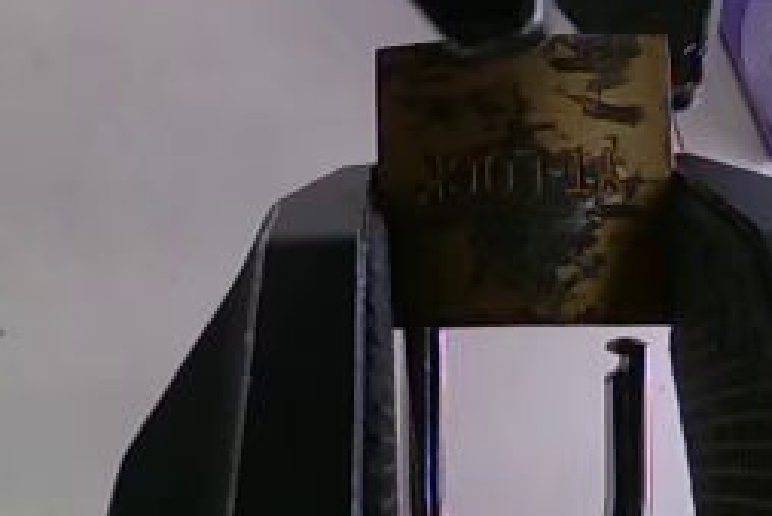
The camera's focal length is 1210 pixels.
1. Does the brass padlock measure less than 0.01 m from side to side? True or false?
False.
2. What depth does the camera see the brass padlock at? Use m. Tell me briefly.
0.093 m or so.
